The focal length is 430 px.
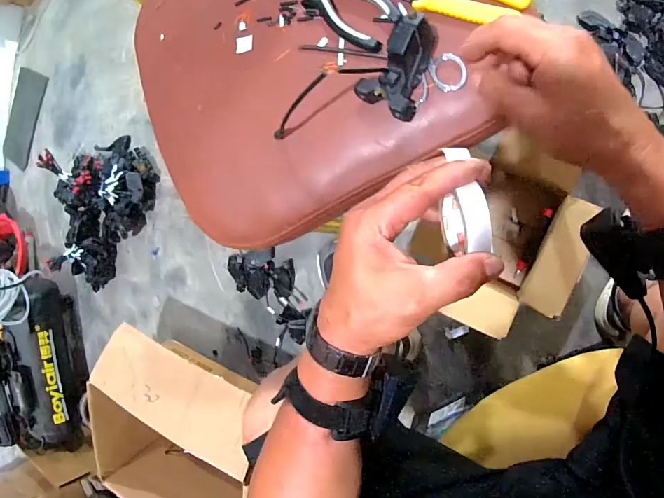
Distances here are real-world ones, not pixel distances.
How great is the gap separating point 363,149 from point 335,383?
0.187m

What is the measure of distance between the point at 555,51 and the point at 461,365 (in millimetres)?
690

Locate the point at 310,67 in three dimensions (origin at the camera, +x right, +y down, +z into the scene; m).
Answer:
(-0.024, -0.157, 0.354)

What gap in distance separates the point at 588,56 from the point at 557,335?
65.7 cm

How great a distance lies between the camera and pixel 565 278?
58.1 centimetres

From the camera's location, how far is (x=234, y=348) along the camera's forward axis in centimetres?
95.3

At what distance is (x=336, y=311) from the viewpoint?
272 millimetres

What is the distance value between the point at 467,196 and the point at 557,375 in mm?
403

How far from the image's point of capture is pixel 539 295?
0.617m

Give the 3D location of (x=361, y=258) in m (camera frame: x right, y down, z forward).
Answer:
(0.017, 0.006, 0.254)

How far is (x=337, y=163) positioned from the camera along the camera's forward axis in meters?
0.357

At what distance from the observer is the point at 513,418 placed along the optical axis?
0.515 metres

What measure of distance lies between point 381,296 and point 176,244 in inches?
32.74

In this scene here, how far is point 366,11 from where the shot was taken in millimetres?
340

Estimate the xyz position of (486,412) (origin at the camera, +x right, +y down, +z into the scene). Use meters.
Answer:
(0.209, 0.233, 0.547)

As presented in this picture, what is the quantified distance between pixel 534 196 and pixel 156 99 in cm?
61.2

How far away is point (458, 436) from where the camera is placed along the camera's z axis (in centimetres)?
54.8

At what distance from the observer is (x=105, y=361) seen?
771mm
